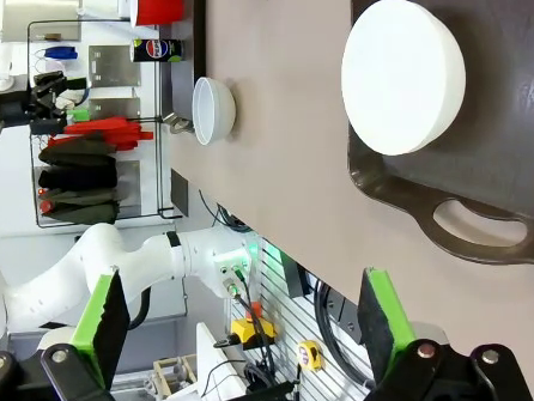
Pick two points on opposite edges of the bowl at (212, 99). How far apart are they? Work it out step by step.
Physical size ≈ 9.9 cm
Opposite edges: (213, 79), (213, 141)
Size in the image = 141 - 79 = 62 px
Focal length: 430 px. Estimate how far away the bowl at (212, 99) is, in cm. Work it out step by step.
Depth = focal length * physical size / size in the image = 430 * 9.9 / 62 = 68.7 cm
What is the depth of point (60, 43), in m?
3.865
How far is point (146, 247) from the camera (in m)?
0.979
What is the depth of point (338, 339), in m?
0.705
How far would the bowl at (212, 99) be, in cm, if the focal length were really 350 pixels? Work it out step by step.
Depth = focal length * physical size / size in the image = 350 * 9.9 / 62 = 55.9 cm
